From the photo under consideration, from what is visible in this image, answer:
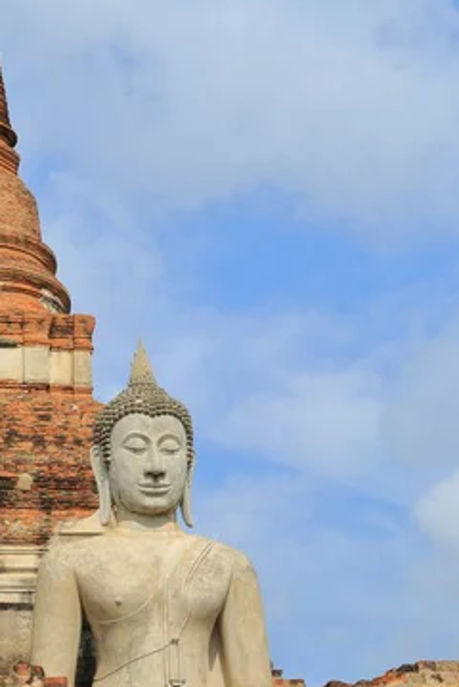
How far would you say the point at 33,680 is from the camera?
9.27 m

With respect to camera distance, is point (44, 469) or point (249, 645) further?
point (44, 469)

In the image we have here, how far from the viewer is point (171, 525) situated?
1143 cm

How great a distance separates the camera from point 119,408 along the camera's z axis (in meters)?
11.6

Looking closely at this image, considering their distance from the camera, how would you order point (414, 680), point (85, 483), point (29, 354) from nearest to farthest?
point (414, 680) → point (85, 483) → point (29, 354)

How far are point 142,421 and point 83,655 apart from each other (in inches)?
62.5

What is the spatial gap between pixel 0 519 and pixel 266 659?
6.11 m

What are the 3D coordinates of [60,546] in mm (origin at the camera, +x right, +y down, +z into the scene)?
(-1078, 1291, 11017)

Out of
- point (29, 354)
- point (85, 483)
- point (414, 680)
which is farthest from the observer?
point (29, 354)

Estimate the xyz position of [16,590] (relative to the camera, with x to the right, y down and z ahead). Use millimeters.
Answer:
(-1986, 2298, 16102)

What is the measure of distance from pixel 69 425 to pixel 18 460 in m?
1.13

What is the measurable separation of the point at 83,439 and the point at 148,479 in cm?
715

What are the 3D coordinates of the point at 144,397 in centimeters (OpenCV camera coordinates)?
(-57, 36, 1161)

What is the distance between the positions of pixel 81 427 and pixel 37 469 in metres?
1.55

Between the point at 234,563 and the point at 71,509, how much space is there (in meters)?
5.64

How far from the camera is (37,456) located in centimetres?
1801

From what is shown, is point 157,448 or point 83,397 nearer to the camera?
point 157,448

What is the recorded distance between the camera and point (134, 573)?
10.8 meters

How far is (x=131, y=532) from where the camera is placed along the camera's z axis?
11.2m

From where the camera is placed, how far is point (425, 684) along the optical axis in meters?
9.97

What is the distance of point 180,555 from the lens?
434 inches

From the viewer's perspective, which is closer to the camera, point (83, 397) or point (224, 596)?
point (224, 596)

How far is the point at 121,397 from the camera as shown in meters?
11.7
